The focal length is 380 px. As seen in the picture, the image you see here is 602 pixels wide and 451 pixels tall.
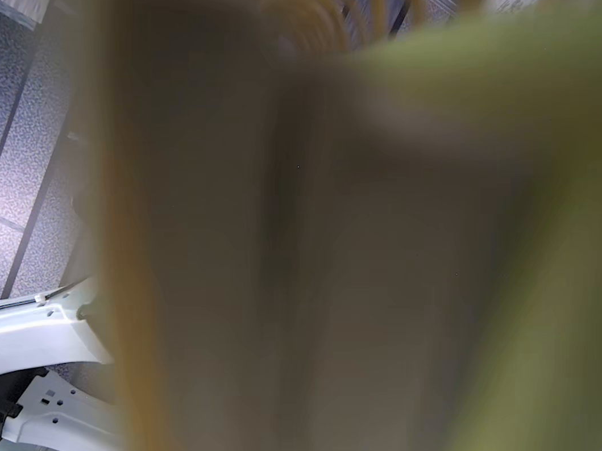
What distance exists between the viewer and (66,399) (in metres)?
0.38

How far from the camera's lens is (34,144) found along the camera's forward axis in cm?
68.1

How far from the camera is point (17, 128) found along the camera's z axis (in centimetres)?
67.2

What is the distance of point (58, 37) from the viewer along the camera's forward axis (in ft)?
2.18

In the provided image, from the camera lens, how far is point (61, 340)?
0.31m

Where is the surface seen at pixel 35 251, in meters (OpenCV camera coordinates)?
(-0.511, 0.049, 0.709)

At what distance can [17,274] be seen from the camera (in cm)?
70.9

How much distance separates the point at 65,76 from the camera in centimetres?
67.4

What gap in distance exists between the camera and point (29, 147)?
68.0 cm

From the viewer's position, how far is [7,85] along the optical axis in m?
0.66
